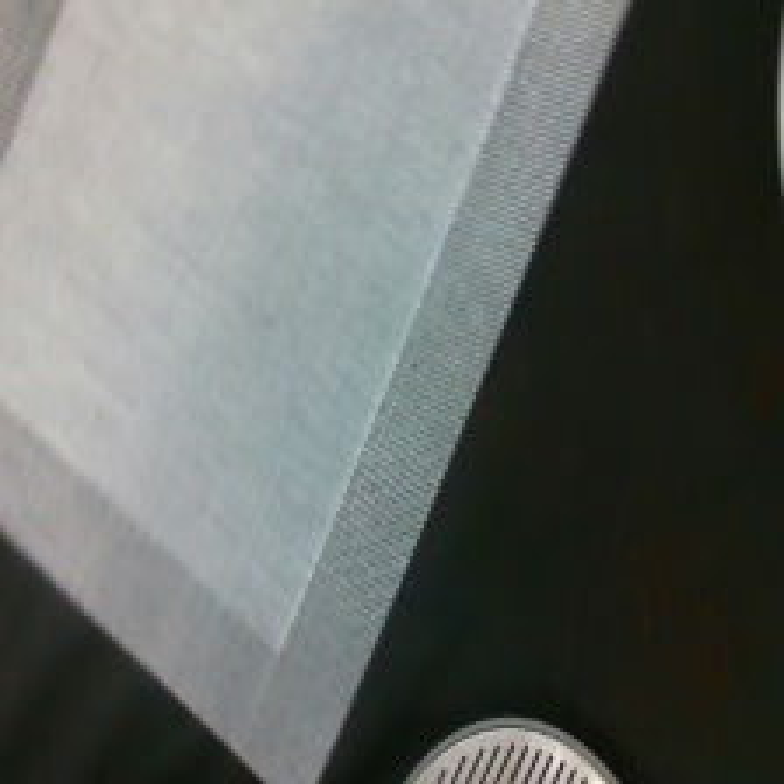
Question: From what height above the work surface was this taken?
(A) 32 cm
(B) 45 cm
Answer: B

